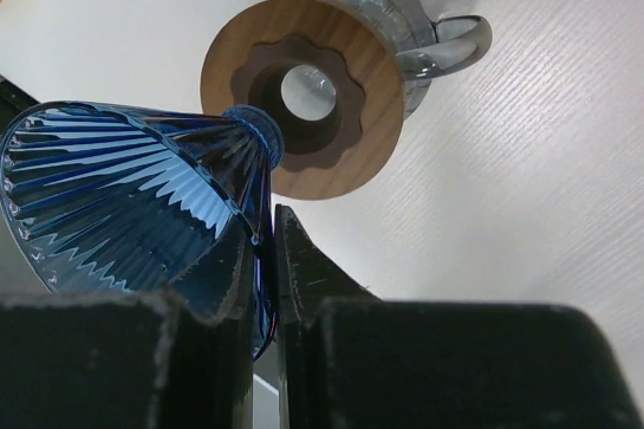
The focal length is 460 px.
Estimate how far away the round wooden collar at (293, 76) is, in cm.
21.1
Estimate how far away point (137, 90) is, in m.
0.379
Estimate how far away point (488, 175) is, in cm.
30.6
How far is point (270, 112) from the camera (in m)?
0.239
